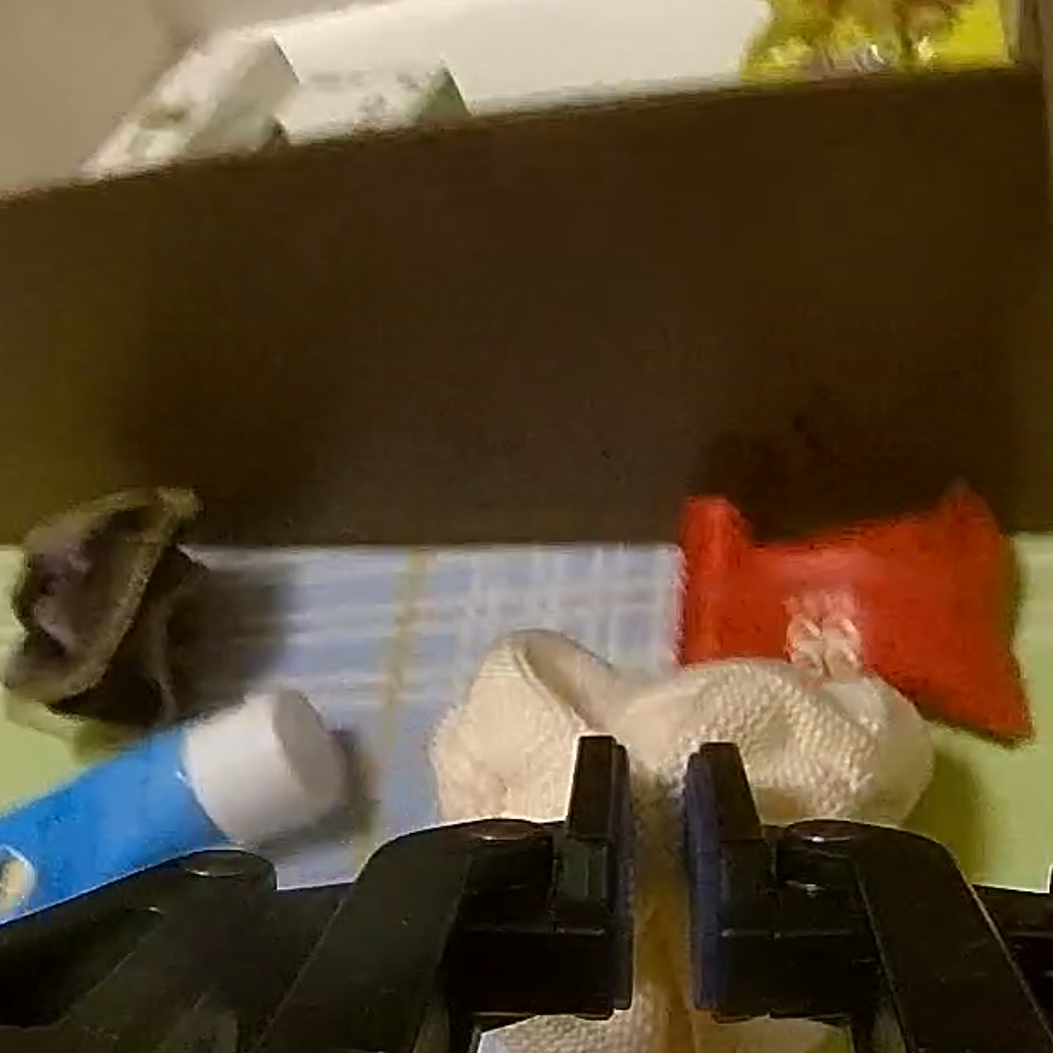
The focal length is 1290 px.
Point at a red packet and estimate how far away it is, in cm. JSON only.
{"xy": [900, 597], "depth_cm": 23.0}
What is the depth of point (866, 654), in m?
0.227
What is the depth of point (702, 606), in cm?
25.1
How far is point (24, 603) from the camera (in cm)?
28.6
